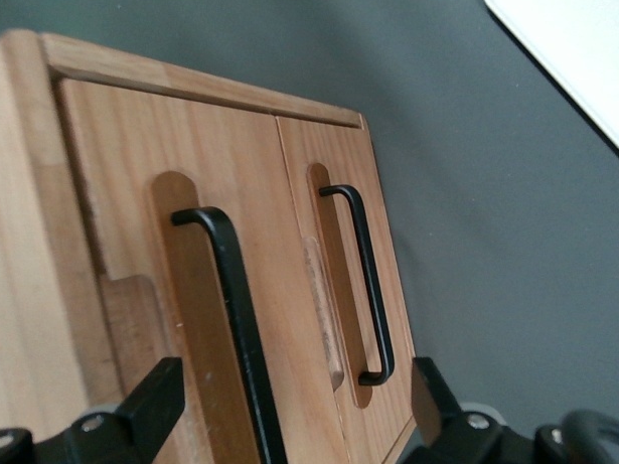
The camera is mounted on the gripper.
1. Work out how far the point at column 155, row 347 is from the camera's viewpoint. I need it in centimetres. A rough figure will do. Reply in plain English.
The point at column 155, row 347 lies at roughly 17 centimetres from the camera.
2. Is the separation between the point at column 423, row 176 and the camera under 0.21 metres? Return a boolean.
False
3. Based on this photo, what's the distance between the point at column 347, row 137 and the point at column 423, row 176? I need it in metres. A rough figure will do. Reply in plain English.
A string stretched from the point at column 347, row 137 to the point at column 423, row 176 would measure 0.09 metres.
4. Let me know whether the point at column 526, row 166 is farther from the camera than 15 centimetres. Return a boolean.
True
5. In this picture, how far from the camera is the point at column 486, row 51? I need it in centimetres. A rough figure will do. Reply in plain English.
In this image, the depth of the point at column 486, row 51 is roughly 35 centimetres.
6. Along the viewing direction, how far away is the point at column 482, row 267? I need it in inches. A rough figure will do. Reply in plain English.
The point at column 482, row 267 has a depth from the camera of 15 inches.
